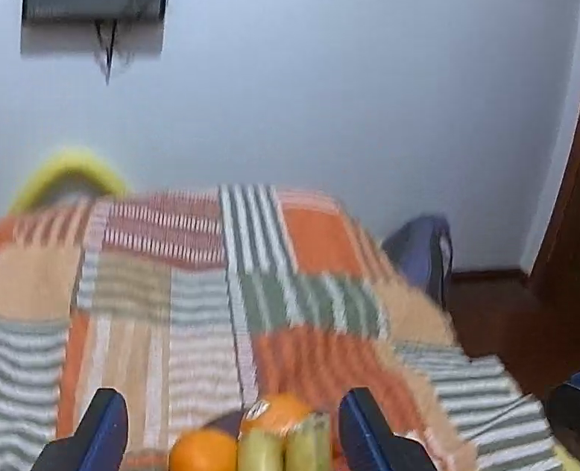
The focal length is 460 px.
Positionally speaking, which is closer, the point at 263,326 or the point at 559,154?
the point at 263,326

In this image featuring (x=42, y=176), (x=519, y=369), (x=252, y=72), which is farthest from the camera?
(x=519, y=369)

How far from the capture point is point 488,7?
5.056 feet

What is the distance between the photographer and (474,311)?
1924 millimetres

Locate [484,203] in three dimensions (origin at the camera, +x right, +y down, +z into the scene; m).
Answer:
(0.891, -0.158, 1.963)

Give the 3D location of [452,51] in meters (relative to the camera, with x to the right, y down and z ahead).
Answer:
(0.627, -0.703, 1.567)

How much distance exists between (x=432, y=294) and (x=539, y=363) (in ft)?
2.003

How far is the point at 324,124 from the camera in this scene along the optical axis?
4.985 feet

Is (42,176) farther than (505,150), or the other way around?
(505,150)

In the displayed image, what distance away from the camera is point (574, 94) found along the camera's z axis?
6.051 feet

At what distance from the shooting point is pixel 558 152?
6.490 ft

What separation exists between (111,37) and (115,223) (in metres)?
0.801

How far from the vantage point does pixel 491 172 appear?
1.899 meters

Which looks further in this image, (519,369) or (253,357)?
(519,369)

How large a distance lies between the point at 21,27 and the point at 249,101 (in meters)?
0.731

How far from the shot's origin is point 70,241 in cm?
56.2

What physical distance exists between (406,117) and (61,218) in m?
1.336

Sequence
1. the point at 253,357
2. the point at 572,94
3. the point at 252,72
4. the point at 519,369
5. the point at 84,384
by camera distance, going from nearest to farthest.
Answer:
the point at 84,384 < the point at 253,357 < the point at 252,72 < the point at 519,369 < the point at 572,94

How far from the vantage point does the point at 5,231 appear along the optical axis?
0.579 metres

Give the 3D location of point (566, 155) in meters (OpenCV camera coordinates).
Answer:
(1.357, -0.417, 1.925)

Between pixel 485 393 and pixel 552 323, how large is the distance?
181.6 cm

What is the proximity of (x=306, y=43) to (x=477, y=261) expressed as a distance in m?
1.337

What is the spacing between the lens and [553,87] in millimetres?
1833
